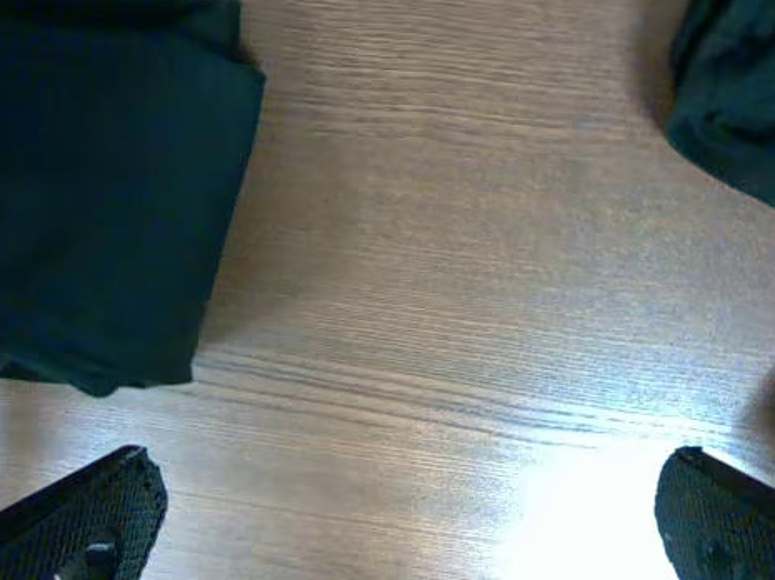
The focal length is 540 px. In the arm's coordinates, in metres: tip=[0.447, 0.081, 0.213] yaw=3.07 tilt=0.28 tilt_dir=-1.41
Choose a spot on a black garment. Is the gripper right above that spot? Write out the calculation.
Black garment: pixel (69, 90)
Where the gripper would land: (434, 282)
Offset right in the image ~ -0.205 m
Offset up in the image ~ 0.107 m
Image right, in the arm's axes = (cos(yaw), sin(yaw)) = (cos(3.07), sin(3.07)) = (-0.997, 0.072)
Image up, in the arm's axes = (-sin(yaw), cos(yaw)) = (-0.072, -0.997)
Move = offset right * image right + offset up * image up = -0.205 * (-0.997, 0.072) + 0.107 * (-0.072, -0.997) = (0.197, -0.121) m
Goal = tip + move = (0.447, 0.081) + (0.197, -0.121) = (0.644, -0.040) m
Length of the move = sqrt(0.197**2 + (-0.121)**2) = 0.231 m
Lined up (within 0.02 m)? 0.231 >= 0.02, so no
